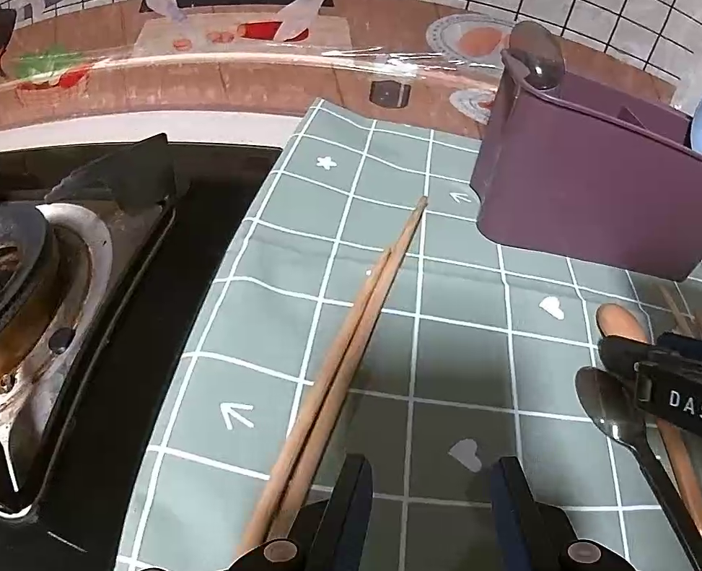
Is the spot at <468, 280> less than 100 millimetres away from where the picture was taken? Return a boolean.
False
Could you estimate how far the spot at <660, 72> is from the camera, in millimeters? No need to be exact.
289 millimetres
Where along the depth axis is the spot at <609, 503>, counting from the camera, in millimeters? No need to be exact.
155 millimetres
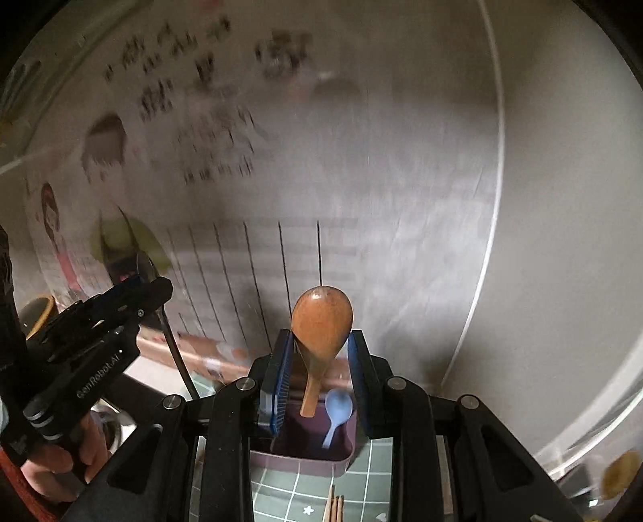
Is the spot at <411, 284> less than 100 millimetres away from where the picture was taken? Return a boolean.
False
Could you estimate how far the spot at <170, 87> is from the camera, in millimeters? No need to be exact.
190 millimetres
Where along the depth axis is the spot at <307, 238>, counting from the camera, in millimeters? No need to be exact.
258 millimetres
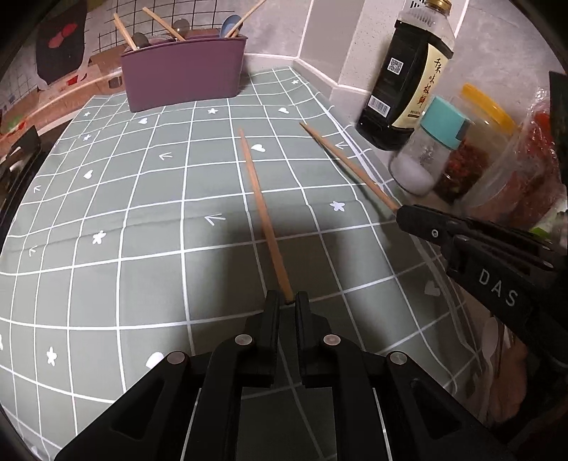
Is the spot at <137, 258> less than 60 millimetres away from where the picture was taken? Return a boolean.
False
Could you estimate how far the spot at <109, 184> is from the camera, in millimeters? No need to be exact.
156 millimetres
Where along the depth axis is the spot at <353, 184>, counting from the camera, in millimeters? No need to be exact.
201 millimetres
